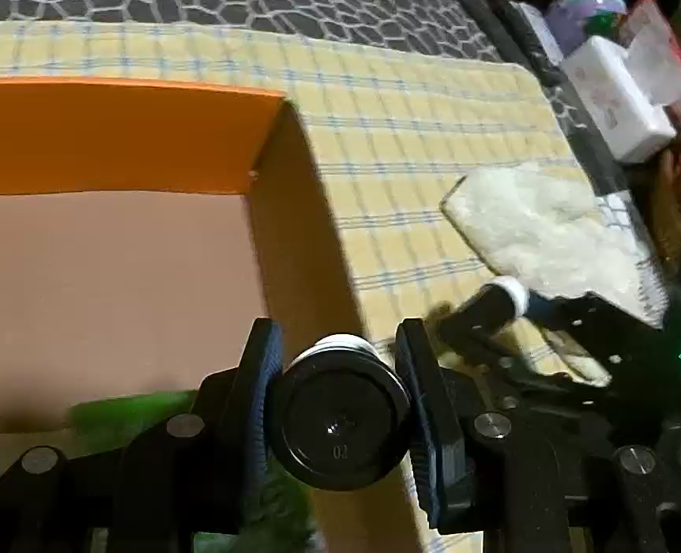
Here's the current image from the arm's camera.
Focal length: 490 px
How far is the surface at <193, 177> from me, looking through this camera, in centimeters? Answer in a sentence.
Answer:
Measured from the camera, the surface at <193, 177> is 28.0 cm away.
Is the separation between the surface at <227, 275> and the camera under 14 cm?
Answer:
no
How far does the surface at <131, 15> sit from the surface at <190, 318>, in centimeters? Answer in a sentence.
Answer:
As the crow flies, the surface at <190, 318> to the surface at <131, 15> is 26.1 cm.
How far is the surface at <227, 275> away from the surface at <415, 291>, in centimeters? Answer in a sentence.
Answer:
The vector from the surface at <227, 275> to the surface at <415, 291> has a length of 13.8 cm.
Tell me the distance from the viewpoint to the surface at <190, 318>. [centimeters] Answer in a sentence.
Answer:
The surface at <190, 318> sits 26.9 cm from the camera.
